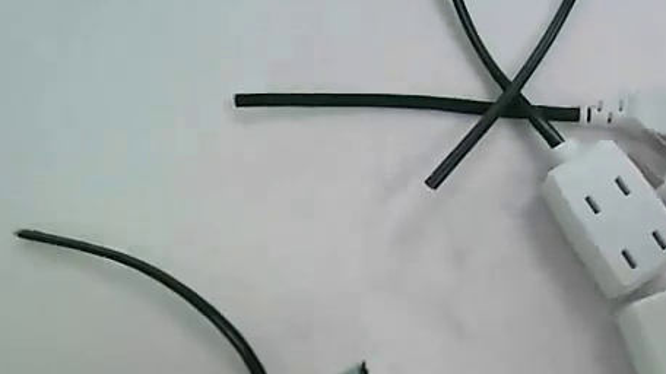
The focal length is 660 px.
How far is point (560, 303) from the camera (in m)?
0.234
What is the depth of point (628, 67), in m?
0.248
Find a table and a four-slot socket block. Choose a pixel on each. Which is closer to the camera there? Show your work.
Table: at (117, 37), depth ≈ 26.6 cm
Four-slot socket block: at (615, 215), depth ≈ 21.9 cm
Compare the depths: 21.9 < 26.6
Closer: four-slot socket block
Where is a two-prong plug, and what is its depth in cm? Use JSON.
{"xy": [656, 110], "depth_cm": 23.4}
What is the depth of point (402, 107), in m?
0.250
